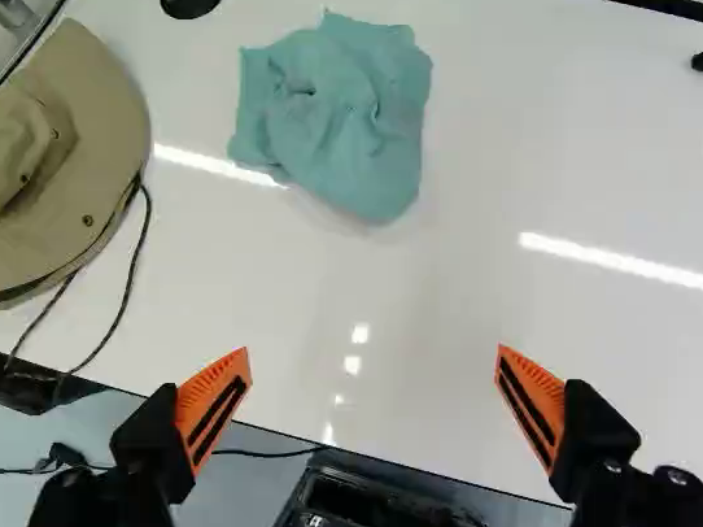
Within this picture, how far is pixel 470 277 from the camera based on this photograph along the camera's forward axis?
32.1cm

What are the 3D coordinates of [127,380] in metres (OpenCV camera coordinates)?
(-0.235, 0.124, 0.327)

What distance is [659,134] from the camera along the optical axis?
34.2 centimetres

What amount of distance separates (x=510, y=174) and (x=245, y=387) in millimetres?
339

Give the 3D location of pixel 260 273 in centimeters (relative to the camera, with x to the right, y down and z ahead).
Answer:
(-9.9, 1.1, 34.3)

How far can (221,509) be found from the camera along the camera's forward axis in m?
0.971

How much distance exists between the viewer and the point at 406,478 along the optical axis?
35.69 inches

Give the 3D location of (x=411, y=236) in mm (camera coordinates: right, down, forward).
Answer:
(67, -29, 338)

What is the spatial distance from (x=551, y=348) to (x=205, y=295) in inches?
14.47

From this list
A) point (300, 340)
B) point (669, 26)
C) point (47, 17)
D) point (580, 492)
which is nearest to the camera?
point (580, 492)

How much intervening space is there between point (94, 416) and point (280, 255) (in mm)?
1228

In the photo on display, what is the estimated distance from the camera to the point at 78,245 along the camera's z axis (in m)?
0.355

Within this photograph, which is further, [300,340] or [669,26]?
[669,26]

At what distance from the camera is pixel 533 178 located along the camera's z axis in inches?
13.45

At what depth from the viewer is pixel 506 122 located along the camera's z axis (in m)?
0.361

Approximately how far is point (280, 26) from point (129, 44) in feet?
0.665

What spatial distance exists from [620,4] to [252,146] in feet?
1.655

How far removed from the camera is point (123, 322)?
1.125 ft

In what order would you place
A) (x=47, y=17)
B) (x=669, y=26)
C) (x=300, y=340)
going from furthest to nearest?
(x=47, y=17)
(x=669, y=26)
(x=300, y=340)

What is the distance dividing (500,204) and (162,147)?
39.9cm

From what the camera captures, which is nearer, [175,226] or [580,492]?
[580,492]

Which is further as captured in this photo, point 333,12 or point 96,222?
point 333,12

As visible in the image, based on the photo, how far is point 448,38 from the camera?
39.5 centimetres
